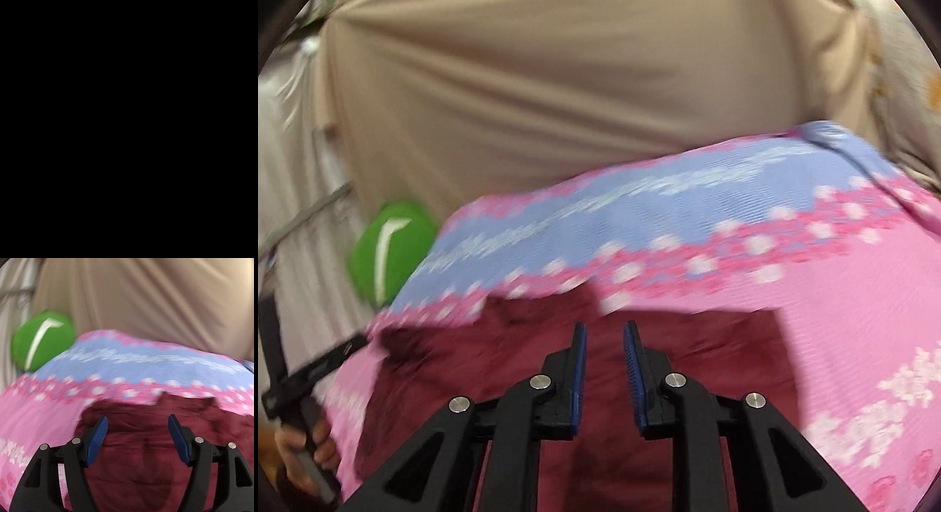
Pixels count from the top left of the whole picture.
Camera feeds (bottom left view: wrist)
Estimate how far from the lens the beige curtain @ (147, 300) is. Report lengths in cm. Maybe 44.0 centimetres.
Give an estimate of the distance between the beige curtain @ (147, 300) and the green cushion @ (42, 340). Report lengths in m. It's about 0.516 metres.
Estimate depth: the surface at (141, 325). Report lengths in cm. The camera is 53.7 centimetres from the surface at (141, 325).
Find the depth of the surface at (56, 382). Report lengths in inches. 15.4 inches, roughly.
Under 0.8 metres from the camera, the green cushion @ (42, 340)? Yep.
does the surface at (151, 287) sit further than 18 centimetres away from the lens Yep.
